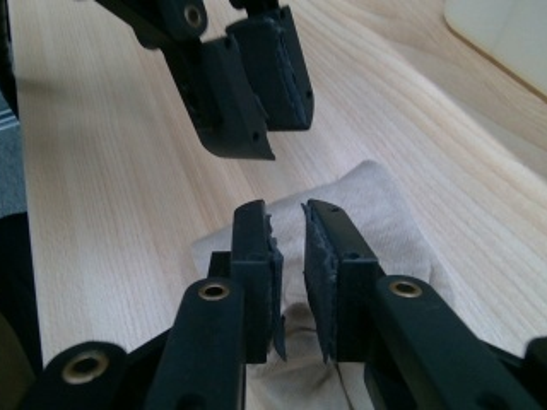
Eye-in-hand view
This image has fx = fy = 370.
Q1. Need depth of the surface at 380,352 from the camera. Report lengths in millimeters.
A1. 68 millimetres

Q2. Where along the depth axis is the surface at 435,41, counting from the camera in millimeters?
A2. 242 millimetres

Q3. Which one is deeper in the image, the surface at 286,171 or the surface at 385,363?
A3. the surface at 286,171

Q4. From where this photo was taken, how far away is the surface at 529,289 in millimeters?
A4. 157 millimetres

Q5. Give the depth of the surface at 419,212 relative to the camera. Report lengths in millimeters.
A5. 177 millimetres

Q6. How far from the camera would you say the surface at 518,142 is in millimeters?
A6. 196 millimetres

